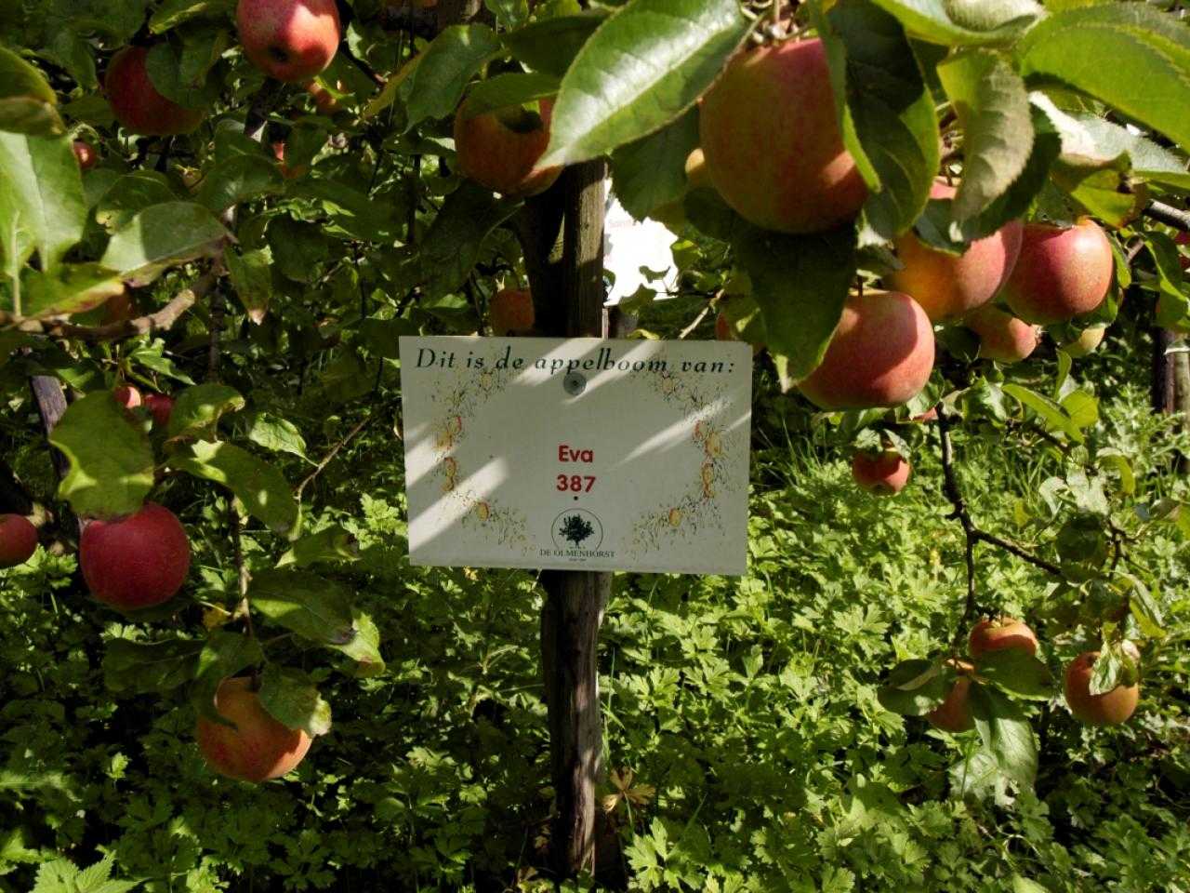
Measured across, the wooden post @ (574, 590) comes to 5.9 cm.
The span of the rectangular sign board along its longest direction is 26.2 cm.
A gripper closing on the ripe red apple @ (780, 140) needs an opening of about 6.4 cm.
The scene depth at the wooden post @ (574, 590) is 126.4 cm.
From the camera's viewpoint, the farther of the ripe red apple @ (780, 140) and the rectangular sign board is the rectangular sign board.
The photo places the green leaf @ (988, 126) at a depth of 64.7 cm.
